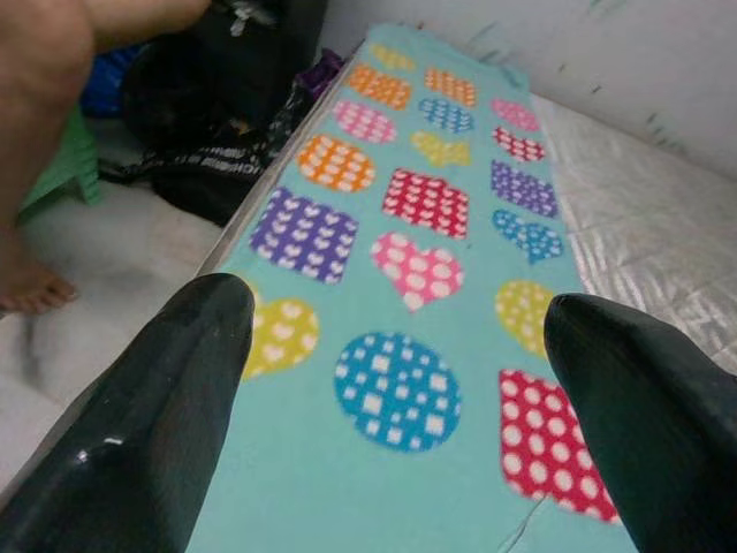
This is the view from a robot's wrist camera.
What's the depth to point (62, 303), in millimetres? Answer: 860 mm
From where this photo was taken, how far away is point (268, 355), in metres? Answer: 0.433 m
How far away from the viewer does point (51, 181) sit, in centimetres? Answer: 86.7 cm
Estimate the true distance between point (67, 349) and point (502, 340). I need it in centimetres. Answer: 74.0 cm
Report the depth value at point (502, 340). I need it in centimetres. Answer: 55.2 cm
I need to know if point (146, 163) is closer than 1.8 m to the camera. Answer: Yes
